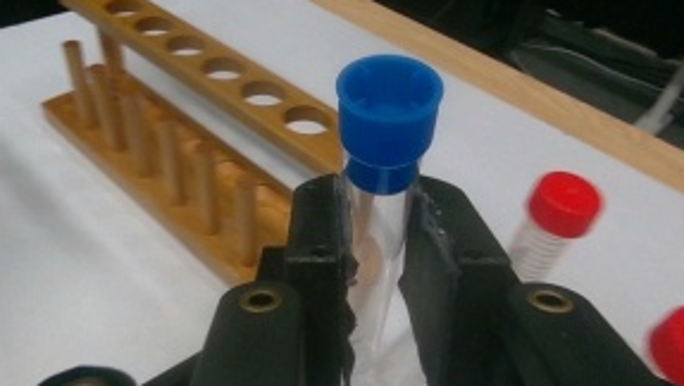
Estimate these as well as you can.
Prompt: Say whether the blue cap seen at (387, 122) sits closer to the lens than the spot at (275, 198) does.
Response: yes

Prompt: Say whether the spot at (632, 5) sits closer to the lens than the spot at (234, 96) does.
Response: no

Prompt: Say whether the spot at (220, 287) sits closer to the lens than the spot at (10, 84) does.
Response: yes

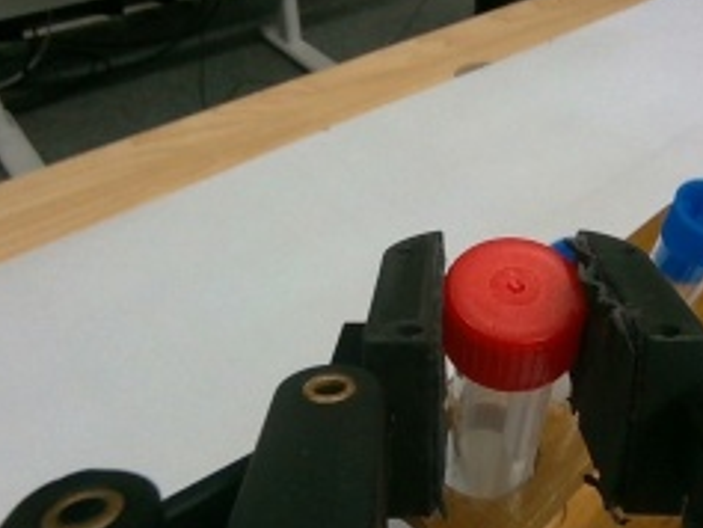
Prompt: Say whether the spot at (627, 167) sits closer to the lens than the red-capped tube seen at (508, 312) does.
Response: no

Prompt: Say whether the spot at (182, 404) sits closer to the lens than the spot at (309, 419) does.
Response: no

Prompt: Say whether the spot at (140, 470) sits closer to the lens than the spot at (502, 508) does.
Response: no

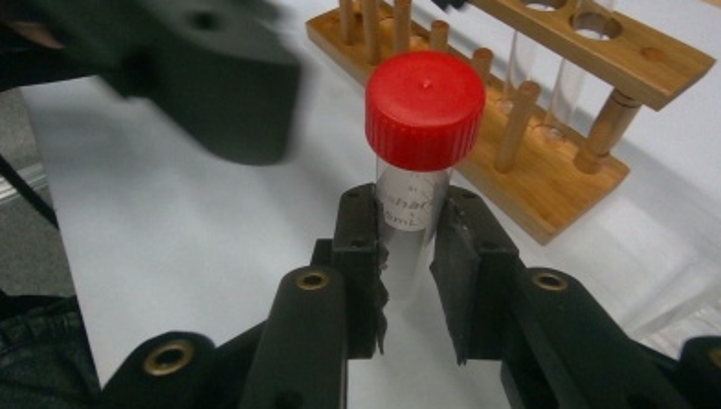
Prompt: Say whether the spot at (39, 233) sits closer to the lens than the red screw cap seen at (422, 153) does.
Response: no

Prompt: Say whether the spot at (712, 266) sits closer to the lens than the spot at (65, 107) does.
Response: yes

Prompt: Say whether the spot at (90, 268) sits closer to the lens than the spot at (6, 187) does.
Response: yes

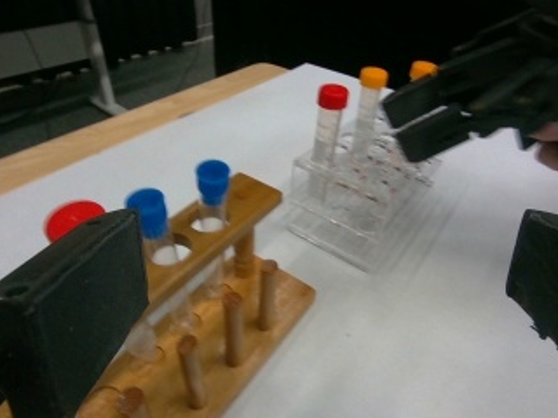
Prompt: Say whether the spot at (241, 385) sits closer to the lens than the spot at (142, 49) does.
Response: yes

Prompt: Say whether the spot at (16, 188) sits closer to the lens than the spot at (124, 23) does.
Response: yes

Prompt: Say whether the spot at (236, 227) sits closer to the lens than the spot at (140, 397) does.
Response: no

